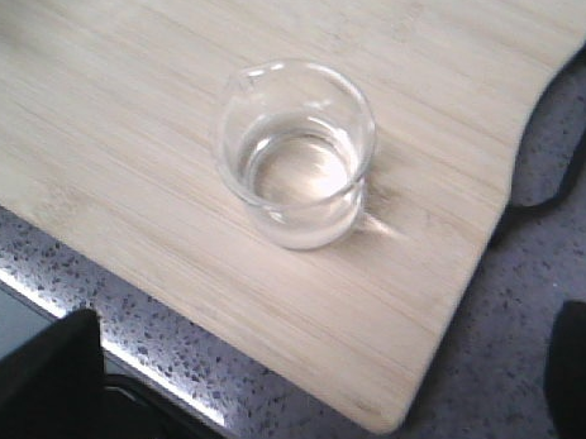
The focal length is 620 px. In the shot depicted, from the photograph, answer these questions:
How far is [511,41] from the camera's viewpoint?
251mm

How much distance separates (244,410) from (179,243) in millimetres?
65

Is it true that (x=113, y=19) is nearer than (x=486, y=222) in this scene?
No

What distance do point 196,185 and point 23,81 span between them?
3.33 inches

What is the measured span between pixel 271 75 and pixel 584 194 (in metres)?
0.138

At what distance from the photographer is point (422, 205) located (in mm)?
233

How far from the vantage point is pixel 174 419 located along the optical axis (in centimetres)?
22.7

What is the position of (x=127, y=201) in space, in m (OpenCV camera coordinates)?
(-0.062, -0.007, 0.239)

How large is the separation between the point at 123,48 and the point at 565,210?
0.194 m

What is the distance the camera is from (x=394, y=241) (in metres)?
0.230

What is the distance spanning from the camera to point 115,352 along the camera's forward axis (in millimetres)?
240

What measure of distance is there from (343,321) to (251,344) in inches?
1.31

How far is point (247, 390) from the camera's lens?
23.5cm

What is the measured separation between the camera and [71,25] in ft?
0.861

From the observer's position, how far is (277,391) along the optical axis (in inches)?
9.24

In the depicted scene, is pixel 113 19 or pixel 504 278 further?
pixel 113 19

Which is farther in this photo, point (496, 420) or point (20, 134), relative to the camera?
point (20, 134)

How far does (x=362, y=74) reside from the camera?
9.84 inches

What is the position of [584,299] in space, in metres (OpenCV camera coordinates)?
(0.113, 0.031, 0.238)

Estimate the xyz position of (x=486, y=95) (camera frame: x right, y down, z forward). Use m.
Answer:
(0.078, -0.050, 0.245)

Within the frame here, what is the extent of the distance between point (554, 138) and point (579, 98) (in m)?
0.023
